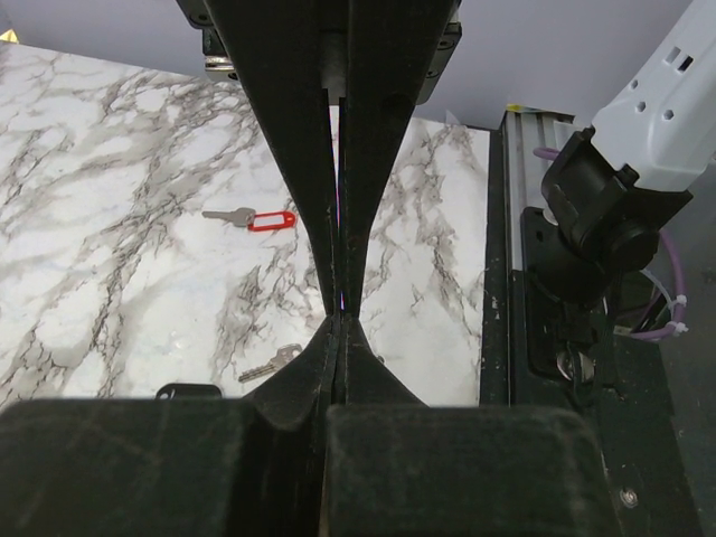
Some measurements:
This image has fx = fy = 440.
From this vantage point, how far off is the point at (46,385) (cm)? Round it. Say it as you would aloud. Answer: thirty-two centimetres
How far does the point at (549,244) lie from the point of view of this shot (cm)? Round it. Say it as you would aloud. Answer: thirty-nine centimetres
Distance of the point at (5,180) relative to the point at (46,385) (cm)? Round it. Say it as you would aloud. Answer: twenty-six centimetres
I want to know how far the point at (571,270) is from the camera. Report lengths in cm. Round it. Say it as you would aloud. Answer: thirty-seven centimetres
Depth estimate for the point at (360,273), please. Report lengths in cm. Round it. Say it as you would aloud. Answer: fourteen centimetres
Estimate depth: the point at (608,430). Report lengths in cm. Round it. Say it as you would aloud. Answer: thirty-three centimetres
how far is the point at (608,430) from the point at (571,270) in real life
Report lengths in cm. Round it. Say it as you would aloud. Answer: thirteen centimetres
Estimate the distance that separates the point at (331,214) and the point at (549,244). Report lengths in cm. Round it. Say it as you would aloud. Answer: thirty-two centimetres
